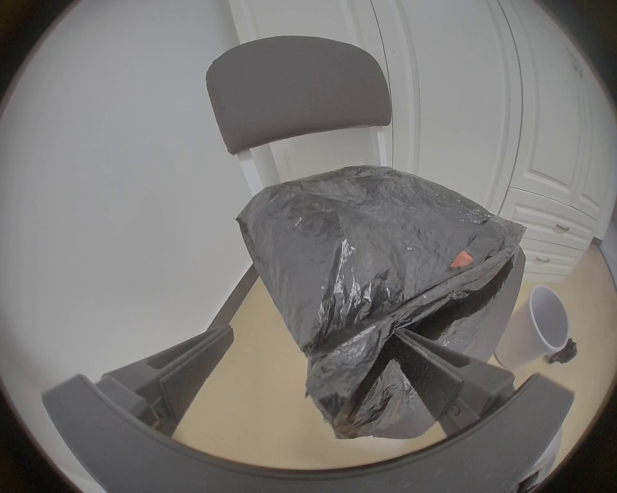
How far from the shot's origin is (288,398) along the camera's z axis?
424mm

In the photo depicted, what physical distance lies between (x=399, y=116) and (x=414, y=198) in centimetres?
27.6

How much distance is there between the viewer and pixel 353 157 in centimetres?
45.2

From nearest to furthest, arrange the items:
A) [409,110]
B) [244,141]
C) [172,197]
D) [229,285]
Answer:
[244,141], [409,110], [172,197], [229,285]

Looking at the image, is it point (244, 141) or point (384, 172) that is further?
point (384, 172)

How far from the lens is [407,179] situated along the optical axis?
0.293m

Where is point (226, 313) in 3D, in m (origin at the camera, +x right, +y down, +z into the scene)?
(-0.371, 0.301, 0.685)

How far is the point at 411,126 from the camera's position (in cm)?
33.7

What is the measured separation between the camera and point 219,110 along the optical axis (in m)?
0.193

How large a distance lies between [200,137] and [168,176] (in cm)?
18.3

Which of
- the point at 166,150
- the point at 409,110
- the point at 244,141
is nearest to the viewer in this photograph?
the point at 244,141

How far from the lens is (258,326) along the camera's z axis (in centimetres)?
66.0

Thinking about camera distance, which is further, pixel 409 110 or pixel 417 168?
pixel 417 168

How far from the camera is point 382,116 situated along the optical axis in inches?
12.11

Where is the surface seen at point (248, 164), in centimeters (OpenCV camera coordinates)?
(-10.9, -15.1, 27.5)

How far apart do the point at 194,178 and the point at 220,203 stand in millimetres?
146

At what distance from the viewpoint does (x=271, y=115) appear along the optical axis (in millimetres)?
222

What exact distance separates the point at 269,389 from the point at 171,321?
0.412 metres

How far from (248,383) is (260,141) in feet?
2.374

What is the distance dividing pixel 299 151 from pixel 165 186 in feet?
1.472

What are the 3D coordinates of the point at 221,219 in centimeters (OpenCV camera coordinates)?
(-35.7, -11.6, 64.0)

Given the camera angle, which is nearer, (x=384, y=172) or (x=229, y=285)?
(x=384, y=172)

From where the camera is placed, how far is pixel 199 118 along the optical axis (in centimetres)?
38.5
